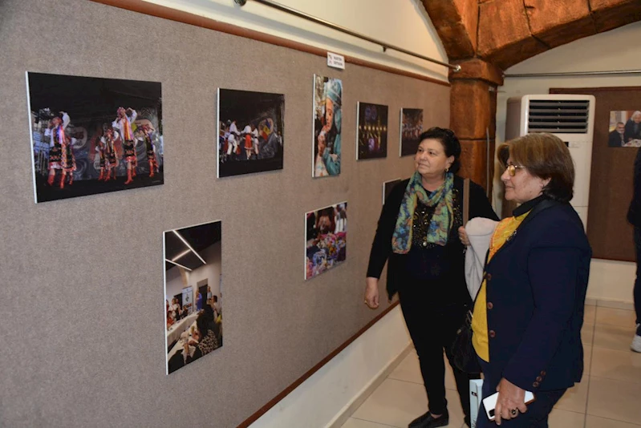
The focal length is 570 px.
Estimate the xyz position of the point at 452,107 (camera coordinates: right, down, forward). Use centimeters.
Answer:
(100, -81, 433)

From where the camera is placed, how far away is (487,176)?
4723 mm

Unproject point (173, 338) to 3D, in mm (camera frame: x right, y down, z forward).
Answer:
(-436, 371, 1700)

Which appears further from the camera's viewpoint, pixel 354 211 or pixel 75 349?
pixel 354 211

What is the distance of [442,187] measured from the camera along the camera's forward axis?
2.44 metres

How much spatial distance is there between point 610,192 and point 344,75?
327 cm

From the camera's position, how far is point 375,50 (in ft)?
9.79

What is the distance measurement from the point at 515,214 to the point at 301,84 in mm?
986

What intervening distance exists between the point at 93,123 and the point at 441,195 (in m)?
1.51

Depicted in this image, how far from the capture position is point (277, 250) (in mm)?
2221

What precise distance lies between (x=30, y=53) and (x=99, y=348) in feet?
2.38

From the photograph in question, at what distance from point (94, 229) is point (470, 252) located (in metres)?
1.43

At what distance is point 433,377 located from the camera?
273 centimetres

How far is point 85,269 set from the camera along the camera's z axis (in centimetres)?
139

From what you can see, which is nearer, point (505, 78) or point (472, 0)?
point (472, 0)

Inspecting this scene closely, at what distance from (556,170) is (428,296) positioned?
961 millimetres

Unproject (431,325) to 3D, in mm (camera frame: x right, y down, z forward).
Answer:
(493, 499, 2551)

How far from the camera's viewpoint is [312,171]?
2.41 m

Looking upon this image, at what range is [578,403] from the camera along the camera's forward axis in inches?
126

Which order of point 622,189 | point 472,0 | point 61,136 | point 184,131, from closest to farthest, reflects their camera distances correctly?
point 61,136 < point 184,131 < point 472,0 < point 622,189

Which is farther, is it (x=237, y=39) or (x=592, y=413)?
(x=592, y=413)

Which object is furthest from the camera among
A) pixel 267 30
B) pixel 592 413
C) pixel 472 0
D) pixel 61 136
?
pixel 472 0

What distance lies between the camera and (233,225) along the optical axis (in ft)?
6.36
